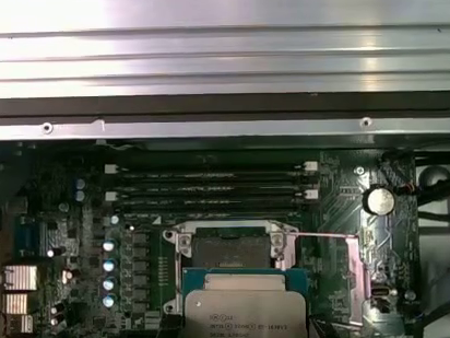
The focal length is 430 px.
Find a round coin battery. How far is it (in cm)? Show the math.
Location: (376, 198)
Opposite edges: (361, 198), (394, 202)
Apparent size = sqrt((394 - 361)^2 + (202 - 198)^2) = 33 px
Real size: about 2.4 cm
Depth = focal length * real size / apparent size = 430 * 2.4 / 33 = 31.3 cm
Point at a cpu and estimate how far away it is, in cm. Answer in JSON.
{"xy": [245, 334], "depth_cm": 15.3}
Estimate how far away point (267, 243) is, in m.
0.326
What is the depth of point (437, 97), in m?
0.184
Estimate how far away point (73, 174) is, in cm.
33.4
